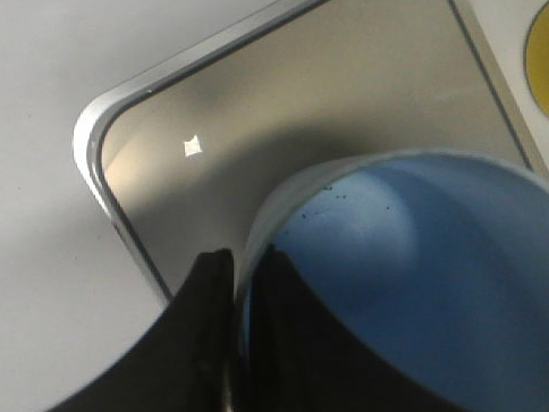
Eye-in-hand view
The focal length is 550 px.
Input: How far off is the point at (160, 338) from whoever took this picture (inches)? Just the number.
Output: 3
Input: I need to know: is the point at (49, 249) nearer the camera than the point at (154, 202) is?
Output: no
Input: The point at (171, 326) is how far from the camera (inches)? Just the number.
Output: 4
Input: So how far away from us is the point at (313, 410) in this picture (inches)? Just the number.
Output: 3
